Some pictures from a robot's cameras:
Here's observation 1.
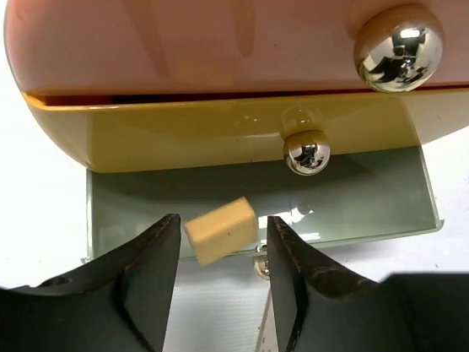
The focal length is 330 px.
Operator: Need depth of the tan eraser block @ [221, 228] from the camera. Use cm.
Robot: Approx. 14.4 centimetres
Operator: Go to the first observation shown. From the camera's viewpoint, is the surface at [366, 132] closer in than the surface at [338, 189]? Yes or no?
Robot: Yes
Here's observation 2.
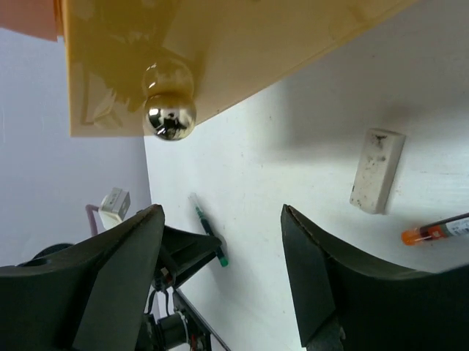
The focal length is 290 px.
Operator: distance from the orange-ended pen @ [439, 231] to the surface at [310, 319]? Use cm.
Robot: Approx. 10.6 centimetres
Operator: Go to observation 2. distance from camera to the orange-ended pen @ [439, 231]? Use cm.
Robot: Approx. 15.6 centimetres
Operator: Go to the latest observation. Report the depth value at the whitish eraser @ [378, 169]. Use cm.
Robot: Approx. 18.0 centimetres
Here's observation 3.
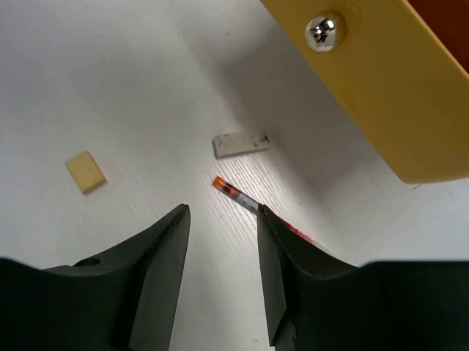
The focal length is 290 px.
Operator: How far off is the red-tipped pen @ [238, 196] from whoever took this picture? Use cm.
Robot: Approx. 27.2 centimetres
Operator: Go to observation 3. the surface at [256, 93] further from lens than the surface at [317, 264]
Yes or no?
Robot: Yes
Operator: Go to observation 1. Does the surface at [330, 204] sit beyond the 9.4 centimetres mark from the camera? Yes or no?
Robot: Yes
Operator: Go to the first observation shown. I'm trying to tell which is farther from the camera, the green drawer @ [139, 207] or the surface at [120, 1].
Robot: The green drawer @ [139, 207]
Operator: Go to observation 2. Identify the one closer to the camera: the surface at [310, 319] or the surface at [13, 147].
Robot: The surface at [310, 319]
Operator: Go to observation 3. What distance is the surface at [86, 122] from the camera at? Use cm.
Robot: Approx. 27.7 centimetres
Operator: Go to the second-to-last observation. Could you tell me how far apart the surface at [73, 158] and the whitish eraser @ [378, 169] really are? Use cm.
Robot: Approx. 77.1 centimetres
